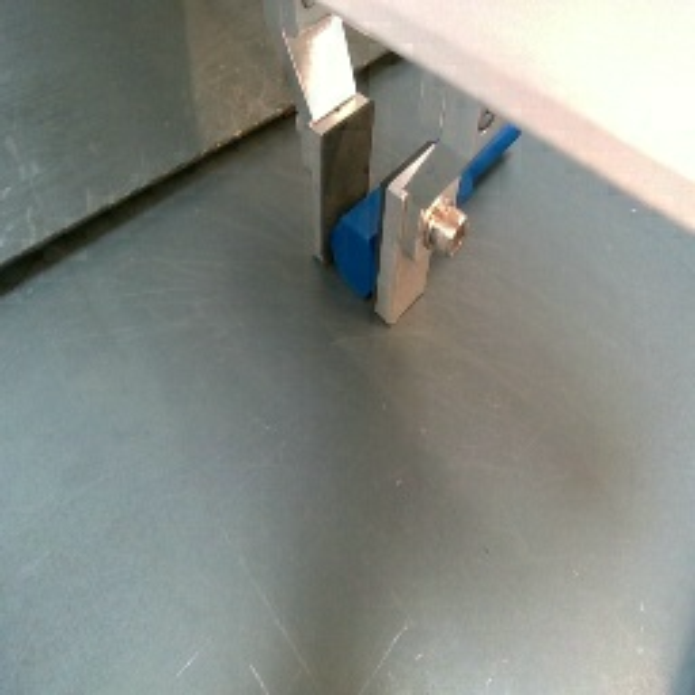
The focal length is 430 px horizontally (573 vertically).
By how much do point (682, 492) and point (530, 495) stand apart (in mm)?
44

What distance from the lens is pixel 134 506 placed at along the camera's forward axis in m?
0.109

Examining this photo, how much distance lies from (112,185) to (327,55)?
84mm

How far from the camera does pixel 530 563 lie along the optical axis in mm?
107

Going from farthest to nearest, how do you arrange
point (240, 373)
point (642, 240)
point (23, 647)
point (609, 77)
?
point (642, 240), point (240, 373), point (23, 647), point (609, 77)

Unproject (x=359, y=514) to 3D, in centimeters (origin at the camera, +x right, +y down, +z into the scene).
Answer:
(0.5, 3.2, 11.1)

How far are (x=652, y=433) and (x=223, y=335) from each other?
0.134m

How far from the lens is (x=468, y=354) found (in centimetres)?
13.7

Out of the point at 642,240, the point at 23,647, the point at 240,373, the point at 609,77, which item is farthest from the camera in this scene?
the point at 642,240

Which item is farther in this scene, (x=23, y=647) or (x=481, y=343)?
(x=481, y=343)

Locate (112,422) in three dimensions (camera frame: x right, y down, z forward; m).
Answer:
(-0.065, 0.015, 0.120)

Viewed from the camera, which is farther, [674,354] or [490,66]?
[674,354]

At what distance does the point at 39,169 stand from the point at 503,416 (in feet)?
0.527

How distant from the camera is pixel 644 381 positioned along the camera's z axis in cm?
13.5

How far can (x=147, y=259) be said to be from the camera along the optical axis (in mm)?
151

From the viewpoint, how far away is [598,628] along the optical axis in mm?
101

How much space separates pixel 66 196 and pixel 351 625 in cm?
13.8

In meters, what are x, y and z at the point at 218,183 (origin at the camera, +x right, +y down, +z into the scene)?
(-0.049, -0.051, 0.173)

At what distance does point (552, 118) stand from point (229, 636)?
3.95 inches

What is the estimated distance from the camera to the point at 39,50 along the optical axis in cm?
13.8

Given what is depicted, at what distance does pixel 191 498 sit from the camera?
0.111 metres

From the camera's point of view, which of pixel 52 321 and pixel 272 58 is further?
pixel 272 58

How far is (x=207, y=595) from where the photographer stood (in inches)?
3.96
